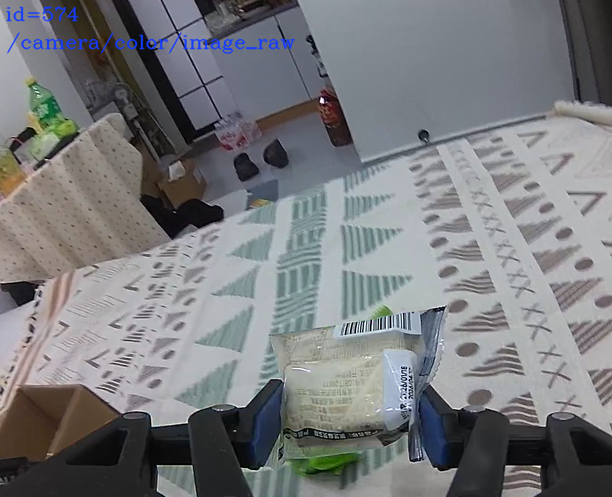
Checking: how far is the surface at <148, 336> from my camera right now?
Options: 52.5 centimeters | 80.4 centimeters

52.5 centimeters

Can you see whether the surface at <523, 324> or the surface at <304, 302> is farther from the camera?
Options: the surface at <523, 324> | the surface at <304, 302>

the surface at <304, 302>

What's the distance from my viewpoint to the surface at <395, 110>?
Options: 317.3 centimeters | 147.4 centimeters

147.4 centimeters

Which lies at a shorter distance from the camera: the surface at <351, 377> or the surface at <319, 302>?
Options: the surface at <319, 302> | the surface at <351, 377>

the surface at <351, 377>

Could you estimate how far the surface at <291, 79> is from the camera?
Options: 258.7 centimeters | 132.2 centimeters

258.7 centimeters

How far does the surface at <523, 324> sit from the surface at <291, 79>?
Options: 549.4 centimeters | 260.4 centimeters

260.4 centimeters

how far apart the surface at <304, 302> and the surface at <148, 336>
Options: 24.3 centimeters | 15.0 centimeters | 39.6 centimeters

24.3 centimeters

